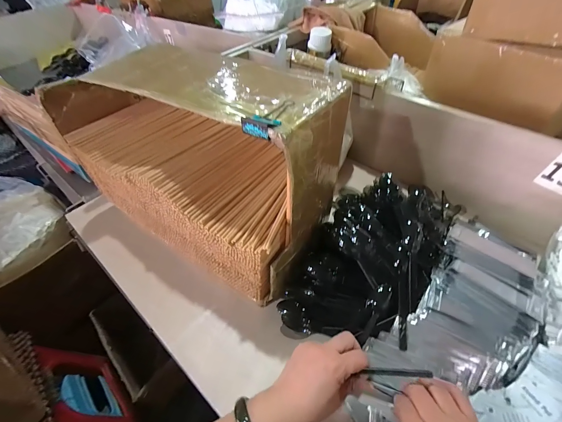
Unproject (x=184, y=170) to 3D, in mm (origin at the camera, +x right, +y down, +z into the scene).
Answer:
(-168, -71, 465)

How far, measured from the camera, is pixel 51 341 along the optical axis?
784 mm

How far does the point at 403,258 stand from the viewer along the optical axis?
452 millimetres

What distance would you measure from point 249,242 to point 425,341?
0.31m

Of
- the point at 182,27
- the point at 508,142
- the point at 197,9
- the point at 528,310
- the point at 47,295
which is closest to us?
the point at 528,310

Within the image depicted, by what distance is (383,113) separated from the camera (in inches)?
24.12

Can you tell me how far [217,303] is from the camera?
0.50 m

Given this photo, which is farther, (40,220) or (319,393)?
(40,220)

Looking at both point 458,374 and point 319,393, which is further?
point 458,374

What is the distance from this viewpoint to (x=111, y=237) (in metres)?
0.61

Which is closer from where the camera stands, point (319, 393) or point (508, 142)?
point (319, 393)

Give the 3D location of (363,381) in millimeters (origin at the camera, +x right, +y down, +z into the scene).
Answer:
(107, 221, 348)

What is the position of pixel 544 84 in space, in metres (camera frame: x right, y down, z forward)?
(0.531, -0.255, 0.541)

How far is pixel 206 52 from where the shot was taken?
105.5cm

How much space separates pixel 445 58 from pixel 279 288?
68.4cm

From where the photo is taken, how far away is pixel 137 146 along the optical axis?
1.950 ft

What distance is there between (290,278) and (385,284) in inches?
6.48

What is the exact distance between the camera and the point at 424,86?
2.456 ft

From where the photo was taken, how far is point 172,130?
2.080 ft

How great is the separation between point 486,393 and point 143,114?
0.80 m

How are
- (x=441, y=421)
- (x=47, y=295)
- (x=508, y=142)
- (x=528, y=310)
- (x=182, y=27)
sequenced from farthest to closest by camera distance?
(x=182, y=27) → (x=47, y=295) → (x=508, y=142) → (x=528, y=310) → (x=441, y=421)

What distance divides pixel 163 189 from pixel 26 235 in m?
0.57

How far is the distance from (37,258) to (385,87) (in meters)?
1.00
